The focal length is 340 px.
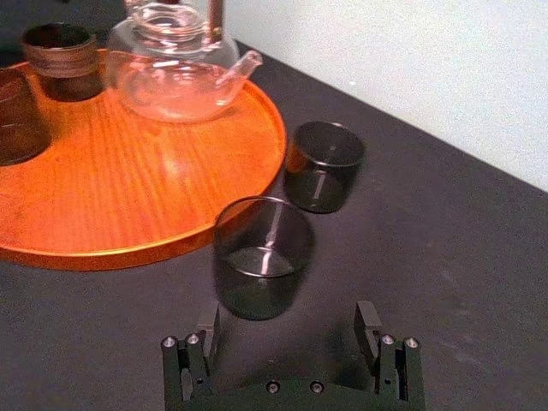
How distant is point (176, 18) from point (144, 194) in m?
0.18

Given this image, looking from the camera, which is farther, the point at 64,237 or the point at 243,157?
the point at 243,157

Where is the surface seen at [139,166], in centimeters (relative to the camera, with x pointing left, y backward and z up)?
(12.9, -31.8, 4.2)

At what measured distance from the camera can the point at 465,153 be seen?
0.41m

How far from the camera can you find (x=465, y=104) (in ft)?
1.30

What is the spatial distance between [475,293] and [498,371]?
6.1cm

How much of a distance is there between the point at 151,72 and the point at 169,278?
207 millimetres

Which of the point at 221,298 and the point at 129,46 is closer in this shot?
the point at 221,298

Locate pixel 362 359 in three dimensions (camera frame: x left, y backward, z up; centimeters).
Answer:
(-5.7, -22.2, -9.8)

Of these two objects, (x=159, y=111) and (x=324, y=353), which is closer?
(x=324, y=353)

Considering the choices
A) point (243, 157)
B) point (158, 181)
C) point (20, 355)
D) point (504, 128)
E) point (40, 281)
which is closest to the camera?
point (20, 355)

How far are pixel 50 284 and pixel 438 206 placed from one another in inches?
13.44

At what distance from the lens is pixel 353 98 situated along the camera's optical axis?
46.8cm

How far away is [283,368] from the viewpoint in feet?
0.70

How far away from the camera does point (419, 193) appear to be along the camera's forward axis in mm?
348

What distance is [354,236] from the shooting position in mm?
295

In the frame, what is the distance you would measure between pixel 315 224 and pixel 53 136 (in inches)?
10.70

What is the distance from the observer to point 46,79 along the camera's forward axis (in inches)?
13.83

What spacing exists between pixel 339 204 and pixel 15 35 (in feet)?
1.69

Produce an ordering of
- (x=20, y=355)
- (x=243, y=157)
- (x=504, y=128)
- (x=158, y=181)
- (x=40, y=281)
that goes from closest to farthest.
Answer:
(x=20, y=355), (x=40, y=281), (x=158, y=181), (x=243, y=157), (x=504, y=128)

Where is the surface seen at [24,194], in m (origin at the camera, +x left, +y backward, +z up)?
(0.208, -0.276, 0.013)

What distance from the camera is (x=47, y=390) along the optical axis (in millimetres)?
187

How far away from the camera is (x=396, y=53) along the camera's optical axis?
418 millimetres
